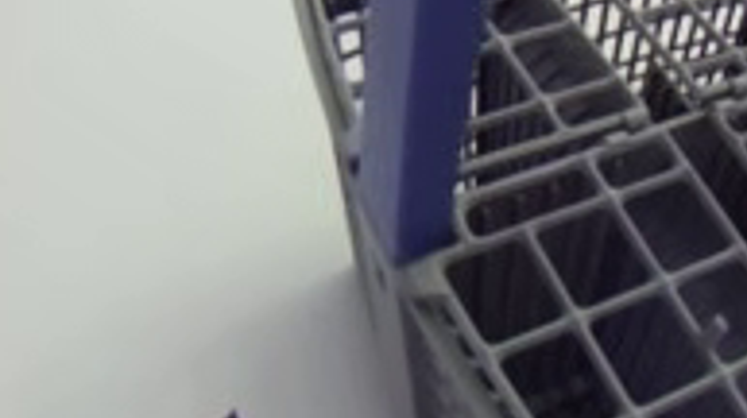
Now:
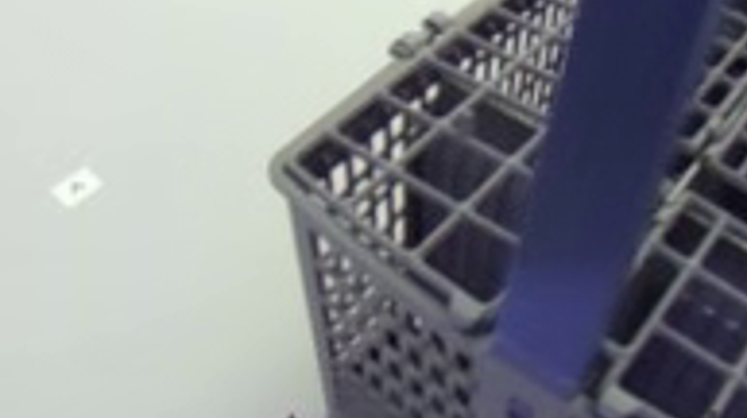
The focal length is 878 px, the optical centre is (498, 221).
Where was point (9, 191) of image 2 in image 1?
hidden
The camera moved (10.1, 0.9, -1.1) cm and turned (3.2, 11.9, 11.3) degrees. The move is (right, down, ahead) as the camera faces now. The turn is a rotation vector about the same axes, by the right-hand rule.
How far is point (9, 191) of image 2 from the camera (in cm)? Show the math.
Match in image 1: hidden, so can't triangulate
Estimated depth: about 32.3 cm
